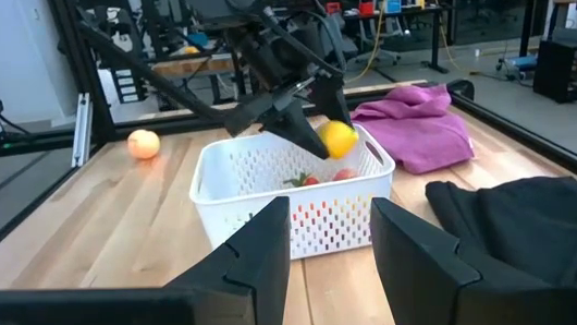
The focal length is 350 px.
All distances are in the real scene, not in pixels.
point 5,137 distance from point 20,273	0.52 metres.
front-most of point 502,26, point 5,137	Point 5,137.
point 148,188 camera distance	0.54 metres.
